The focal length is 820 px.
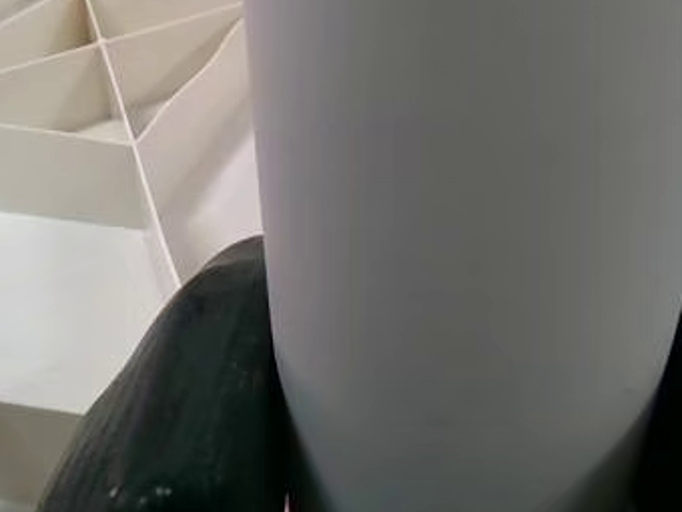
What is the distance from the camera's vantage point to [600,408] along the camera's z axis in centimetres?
6.1

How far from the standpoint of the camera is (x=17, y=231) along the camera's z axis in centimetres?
31.8

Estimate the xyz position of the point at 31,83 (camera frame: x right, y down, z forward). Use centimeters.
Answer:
(-13.2, -7.4, 34.8)

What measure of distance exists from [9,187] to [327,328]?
289 mm

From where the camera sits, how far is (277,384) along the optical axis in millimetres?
68

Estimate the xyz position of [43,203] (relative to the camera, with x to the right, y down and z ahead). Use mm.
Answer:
(-116, -21, 322)

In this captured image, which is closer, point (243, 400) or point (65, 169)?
point (243, 400)

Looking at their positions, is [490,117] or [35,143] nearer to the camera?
[490,117]

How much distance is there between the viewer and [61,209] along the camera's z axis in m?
0.32

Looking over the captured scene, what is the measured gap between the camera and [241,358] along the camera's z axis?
63 mm

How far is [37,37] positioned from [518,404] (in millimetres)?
396

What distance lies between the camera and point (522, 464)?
0.06m

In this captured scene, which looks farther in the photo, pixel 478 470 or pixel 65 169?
pixel 65 169

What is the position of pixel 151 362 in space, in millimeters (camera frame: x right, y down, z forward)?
(-14, 8, 64)

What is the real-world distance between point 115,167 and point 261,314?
256mm

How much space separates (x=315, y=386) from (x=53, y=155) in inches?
10.60

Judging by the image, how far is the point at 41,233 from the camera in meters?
0.32

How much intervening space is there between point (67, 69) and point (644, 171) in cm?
34.8

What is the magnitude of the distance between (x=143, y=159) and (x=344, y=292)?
26.9 cm

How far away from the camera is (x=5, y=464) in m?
0.22

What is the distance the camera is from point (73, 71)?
0.36m
